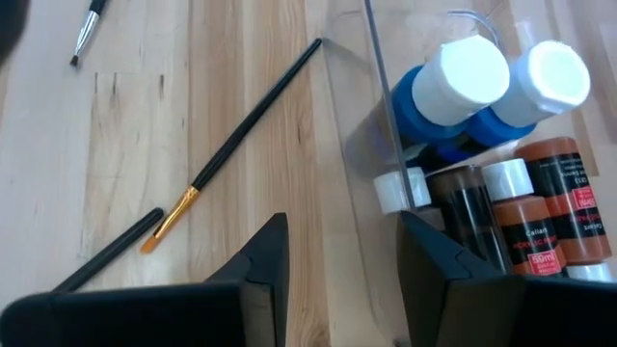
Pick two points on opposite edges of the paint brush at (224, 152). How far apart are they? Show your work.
Physical size ≈ 17.4 cm
Edge pixels: (143, 253), (316, 39)
Size in pixels = √((316 − 143)² + (253 − 39)²) = 275 px
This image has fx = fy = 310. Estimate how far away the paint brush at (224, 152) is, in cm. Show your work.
Distance = focal length × physical size / size in pixels = 310 × 17.4 / 275 = 19.6 cm
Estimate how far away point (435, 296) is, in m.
0.07
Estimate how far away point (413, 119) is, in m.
0.13
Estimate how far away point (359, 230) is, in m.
0.19
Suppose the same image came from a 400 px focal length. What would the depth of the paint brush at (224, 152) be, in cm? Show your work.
Distance = focal length × physical size / size in pixels = 400 × 17.4 / 275 = 25.3 cm
